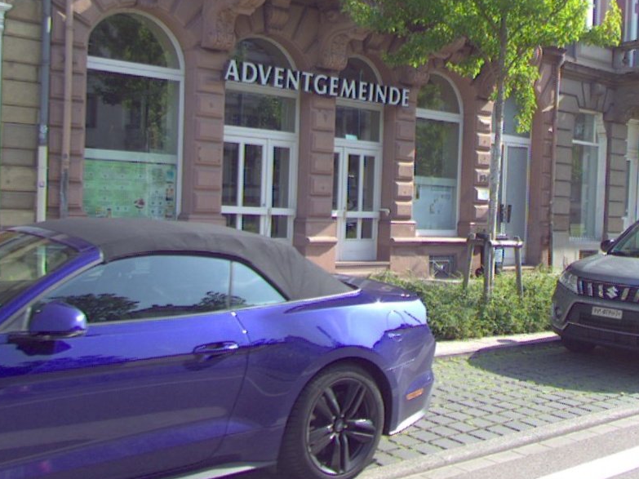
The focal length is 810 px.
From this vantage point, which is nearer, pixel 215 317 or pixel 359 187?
pixel 215 317

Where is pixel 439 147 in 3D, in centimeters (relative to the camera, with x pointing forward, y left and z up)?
(1787, -265, 196)

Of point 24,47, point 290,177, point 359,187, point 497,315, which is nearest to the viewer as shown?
point 497,315

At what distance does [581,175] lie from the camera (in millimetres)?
23832

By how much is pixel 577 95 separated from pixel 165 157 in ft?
35.6

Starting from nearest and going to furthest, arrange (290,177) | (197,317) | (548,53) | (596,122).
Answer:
1. (197,317)
2. (290,177)
3. (548,53)
4. (596,122)

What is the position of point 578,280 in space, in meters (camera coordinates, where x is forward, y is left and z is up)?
(8.55, -2.73, -0.41)

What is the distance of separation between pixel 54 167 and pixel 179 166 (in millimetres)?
2221

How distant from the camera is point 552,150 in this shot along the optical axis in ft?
60.8

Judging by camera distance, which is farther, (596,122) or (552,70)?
(596,122)

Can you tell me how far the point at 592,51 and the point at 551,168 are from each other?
3150 mm

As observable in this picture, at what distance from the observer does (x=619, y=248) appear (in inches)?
359

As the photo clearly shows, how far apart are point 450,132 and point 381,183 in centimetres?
261

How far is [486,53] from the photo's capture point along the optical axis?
10240 mm

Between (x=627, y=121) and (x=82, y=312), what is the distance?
19.6m

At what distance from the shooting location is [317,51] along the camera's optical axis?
13958mm

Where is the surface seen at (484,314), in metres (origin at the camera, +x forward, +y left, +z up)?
(9.55, -1.94, -0.85)

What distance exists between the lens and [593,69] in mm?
19177

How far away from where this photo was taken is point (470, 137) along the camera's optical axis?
17.0 meters

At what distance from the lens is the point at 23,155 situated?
35.8ft

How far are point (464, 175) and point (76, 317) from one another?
566 inches

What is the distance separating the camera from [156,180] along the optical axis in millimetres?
12649

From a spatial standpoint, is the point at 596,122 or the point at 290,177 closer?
the point at 290,177
